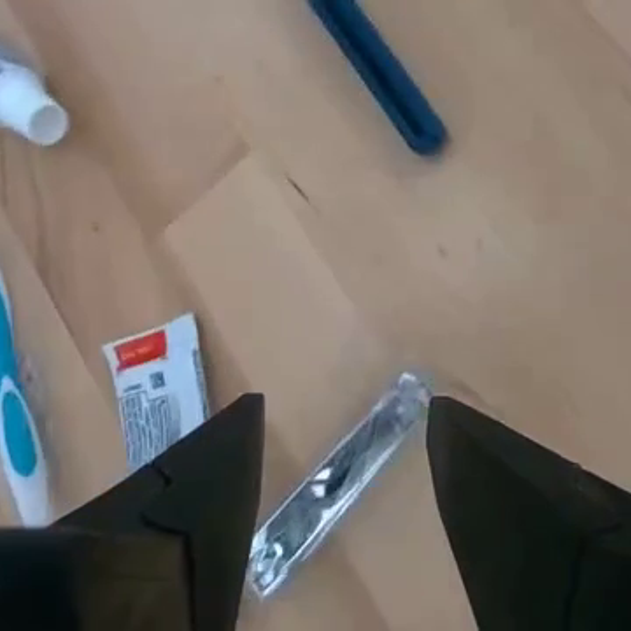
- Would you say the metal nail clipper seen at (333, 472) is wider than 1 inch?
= Nope
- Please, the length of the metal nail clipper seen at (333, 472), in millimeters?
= 79
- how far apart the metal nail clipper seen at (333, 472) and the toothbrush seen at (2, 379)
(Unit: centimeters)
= 12
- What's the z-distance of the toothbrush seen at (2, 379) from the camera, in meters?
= 0.20
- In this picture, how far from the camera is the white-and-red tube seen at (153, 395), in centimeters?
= 18
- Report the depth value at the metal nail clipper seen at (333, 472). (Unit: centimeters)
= 16
